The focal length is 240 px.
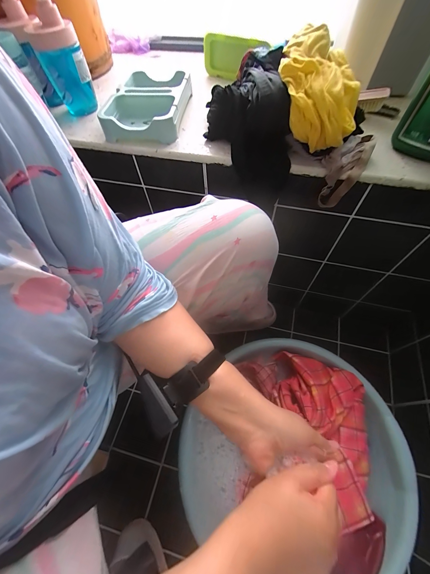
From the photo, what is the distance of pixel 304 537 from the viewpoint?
0.216 m

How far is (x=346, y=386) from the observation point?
51.1 centimetres

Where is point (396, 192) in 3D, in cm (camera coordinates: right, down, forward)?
(30.6, -15.9, 39.7)

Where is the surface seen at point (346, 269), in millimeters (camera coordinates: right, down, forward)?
(336, -46, 603)

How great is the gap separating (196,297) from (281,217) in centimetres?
29.2

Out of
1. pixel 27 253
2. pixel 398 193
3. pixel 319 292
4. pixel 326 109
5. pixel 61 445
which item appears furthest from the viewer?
pixel 319 292

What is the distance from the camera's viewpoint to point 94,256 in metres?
0.211

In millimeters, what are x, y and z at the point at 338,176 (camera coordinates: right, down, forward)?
(207, -185, 396)

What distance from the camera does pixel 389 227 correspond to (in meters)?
0.460

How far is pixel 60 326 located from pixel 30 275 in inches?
1.77

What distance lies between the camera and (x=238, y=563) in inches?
8.09

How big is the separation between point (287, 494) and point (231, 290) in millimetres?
242

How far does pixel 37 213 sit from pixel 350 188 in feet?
1.483

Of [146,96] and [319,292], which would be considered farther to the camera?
[319,292]

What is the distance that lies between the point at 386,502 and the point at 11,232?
2.270ft

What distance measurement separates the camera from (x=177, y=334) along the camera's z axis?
0.943 feet

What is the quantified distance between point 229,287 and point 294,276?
37.2 cm

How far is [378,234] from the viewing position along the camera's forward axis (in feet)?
1.569

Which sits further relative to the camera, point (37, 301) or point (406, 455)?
point (406, 455)

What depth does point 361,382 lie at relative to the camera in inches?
20.55

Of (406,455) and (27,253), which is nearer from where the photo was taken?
(27,253)

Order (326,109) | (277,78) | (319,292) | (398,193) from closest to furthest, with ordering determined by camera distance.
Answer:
1. (326,109)
2. (277,78)
3. (398,193)
4. (319,292)

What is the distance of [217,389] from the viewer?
0.912ft
